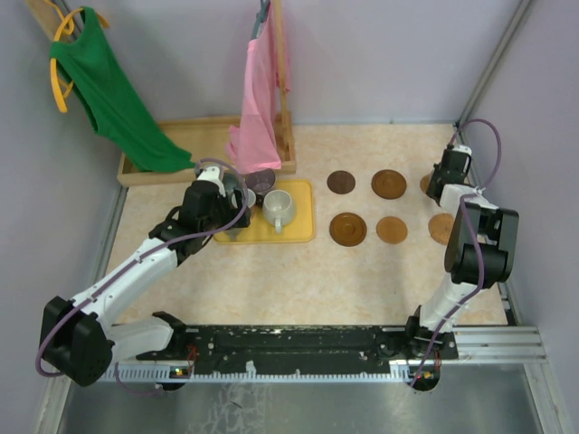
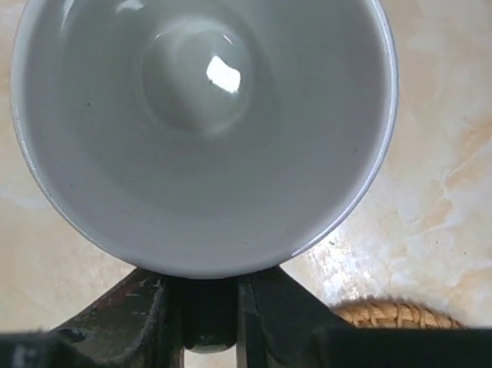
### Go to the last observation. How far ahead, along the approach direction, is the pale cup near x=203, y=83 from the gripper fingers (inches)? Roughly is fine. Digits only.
1

